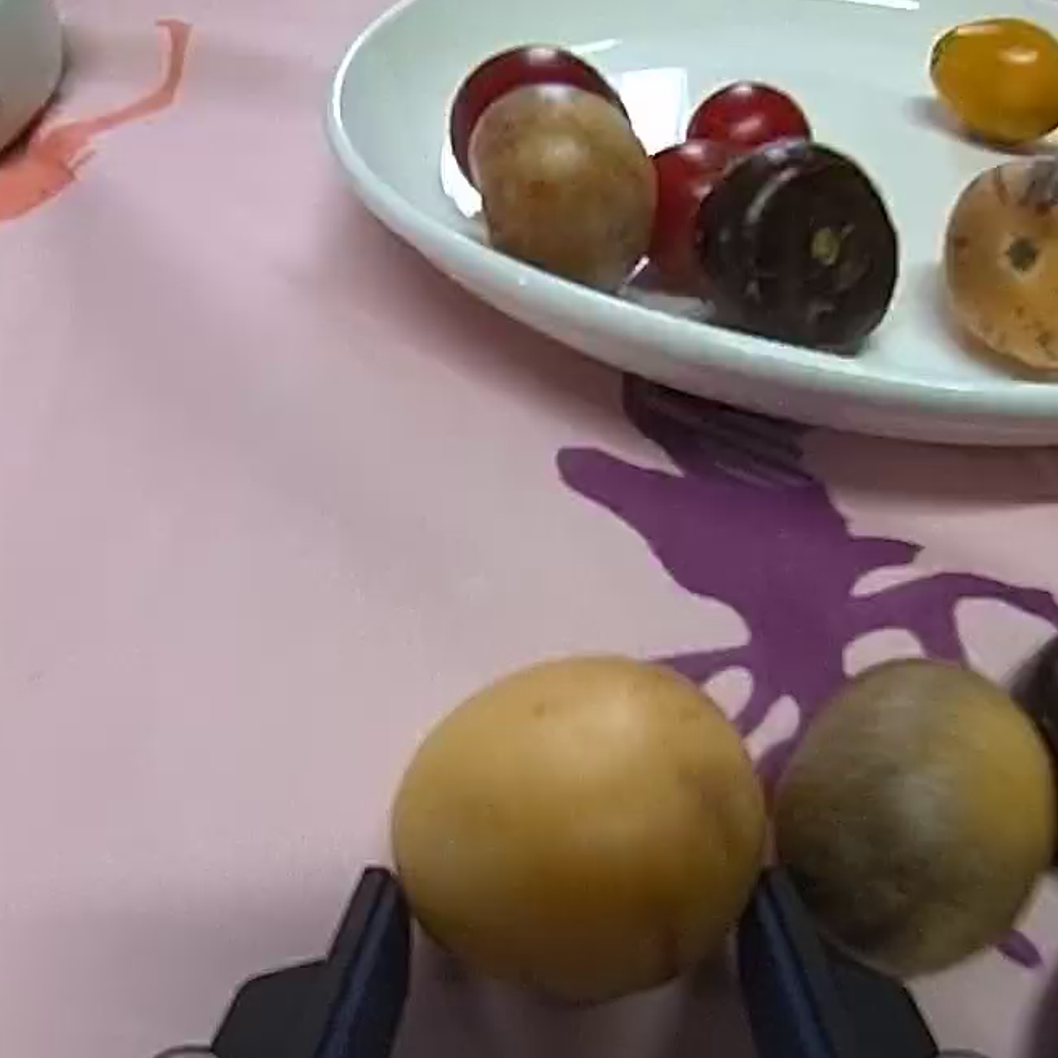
- If this image had been mistakenly mirrored left-to-right, on which side of the greenish-brown fruit near (x=915, y=808) would the tan round fruit near (x=581, y=828) appear, left or right?
- Right.
- If a robot mixed up left and right and fetched what it thought was the right one of the tan round fruit near (x=581, y=828) and the greenish-brown fruit near (x=915, y=808) in this image, which would it bring, the greenish-brown fruit near (x=915, y=808) or the tan round fruit near (x=581, y=828)?
- The tan round fruit.
